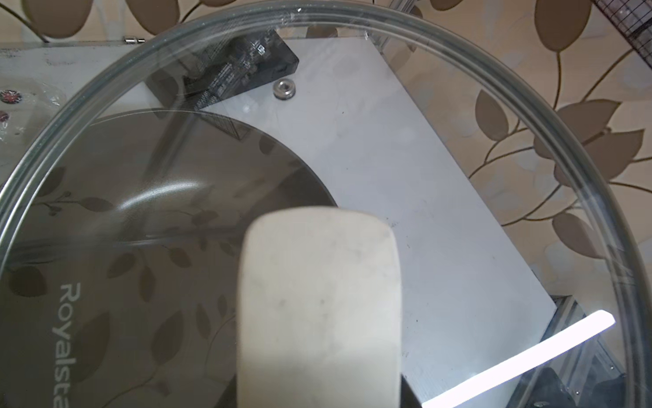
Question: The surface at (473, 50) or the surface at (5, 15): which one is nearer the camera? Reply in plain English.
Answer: Looks like the surface at (473, 50).

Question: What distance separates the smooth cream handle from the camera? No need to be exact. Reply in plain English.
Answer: Depth: 7 centimetres.

